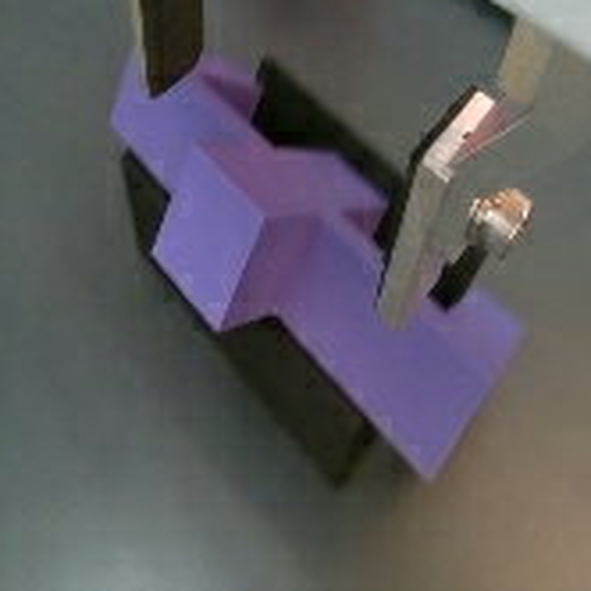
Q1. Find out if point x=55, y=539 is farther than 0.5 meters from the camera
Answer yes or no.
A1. no

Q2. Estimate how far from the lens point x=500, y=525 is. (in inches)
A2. 8.6 inches

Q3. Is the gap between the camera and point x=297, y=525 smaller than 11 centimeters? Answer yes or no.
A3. no

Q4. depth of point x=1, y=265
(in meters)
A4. 0.247 meters

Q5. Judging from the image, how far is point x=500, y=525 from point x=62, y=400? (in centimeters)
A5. 17.6 centimeters

